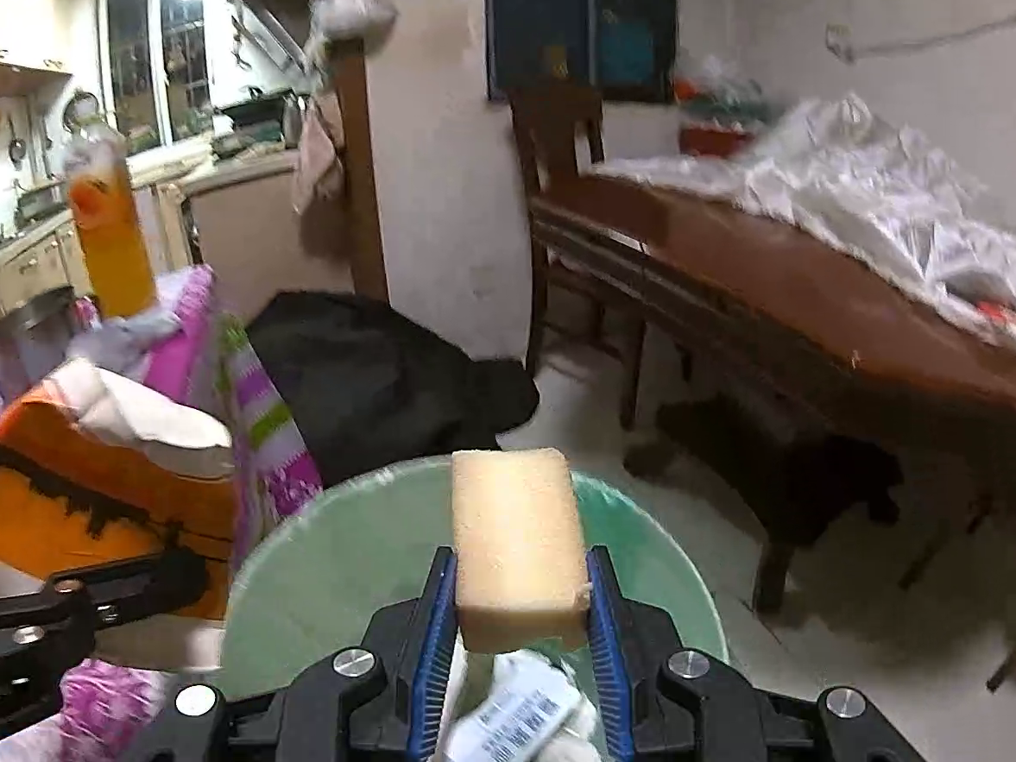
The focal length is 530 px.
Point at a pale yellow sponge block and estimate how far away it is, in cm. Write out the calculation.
Location: (515, 522)
Edge pixels: (456, 553), (583, 548)
Span in pixels = √((583 − 456)² + (553 − 548)²) = 127 px
Physical span ≈ 3.1 cm
Distance = focal length × physical span ÷ span in pixels = 530 × 3.1 ÷ 127 = 12.9 cm
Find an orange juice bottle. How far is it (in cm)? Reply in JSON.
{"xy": [98, 175], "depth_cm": 43.1}
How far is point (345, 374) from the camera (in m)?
1.374
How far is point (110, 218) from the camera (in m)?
0.472
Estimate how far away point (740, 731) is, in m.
0.066
